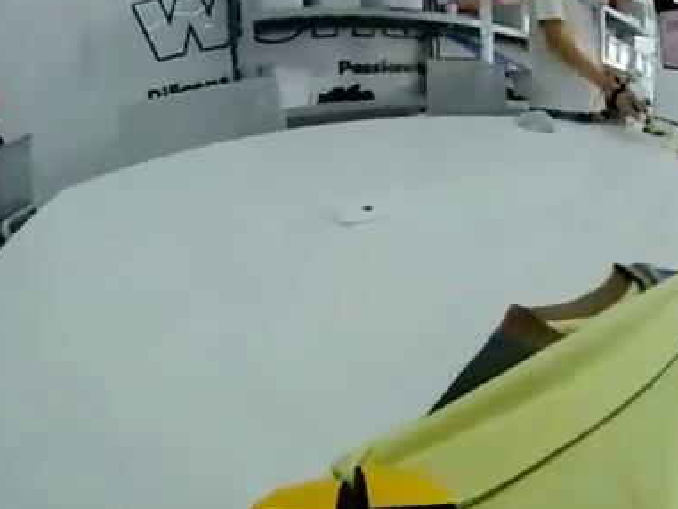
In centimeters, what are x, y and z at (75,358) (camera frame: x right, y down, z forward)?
(-16.2, 5.8, 18.4)

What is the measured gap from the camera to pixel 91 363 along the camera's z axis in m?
0.179

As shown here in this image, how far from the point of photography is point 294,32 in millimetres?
2227

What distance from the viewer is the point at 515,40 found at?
2.560 m

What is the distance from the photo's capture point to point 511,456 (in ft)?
0.368

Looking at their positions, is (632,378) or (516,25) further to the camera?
(516,25)

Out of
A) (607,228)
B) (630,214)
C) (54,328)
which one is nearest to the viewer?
(54,328)

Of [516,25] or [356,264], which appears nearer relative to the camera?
[356,264]

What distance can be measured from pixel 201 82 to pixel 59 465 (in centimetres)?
248.3

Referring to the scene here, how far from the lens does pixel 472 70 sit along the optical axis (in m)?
1.987

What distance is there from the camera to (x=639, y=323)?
0.160m

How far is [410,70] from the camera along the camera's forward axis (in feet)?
8.708

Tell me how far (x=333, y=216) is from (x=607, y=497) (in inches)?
11.63

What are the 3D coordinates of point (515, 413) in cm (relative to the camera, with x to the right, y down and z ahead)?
(7.1, 6.2, 12.9)

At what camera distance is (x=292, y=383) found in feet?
0.535

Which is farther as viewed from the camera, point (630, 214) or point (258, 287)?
point (630, 214)

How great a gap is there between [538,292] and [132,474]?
24.0cm

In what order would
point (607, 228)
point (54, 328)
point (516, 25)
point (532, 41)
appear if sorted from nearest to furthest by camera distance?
point (54, 328), point (607, 228), point (532, 41), point (516, 25)

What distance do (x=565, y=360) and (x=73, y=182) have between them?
2593 millimetres

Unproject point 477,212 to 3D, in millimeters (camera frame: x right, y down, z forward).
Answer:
(127, -41, 331)

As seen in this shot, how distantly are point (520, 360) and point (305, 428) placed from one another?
10.1 centimetres

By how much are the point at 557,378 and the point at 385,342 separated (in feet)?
0.283

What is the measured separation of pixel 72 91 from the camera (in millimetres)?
1735
